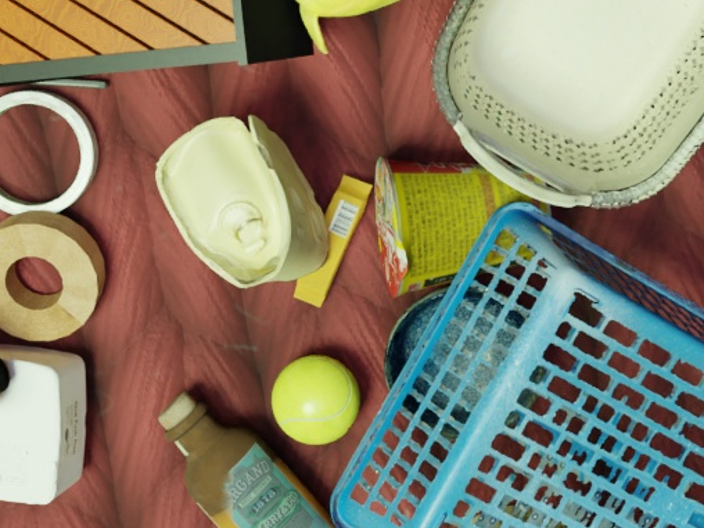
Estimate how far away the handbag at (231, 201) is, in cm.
88.3
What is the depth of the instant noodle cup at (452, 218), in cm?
90.2
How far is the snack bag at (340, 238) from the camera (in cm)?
93.9
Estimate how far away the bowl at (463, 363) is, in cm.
92.8
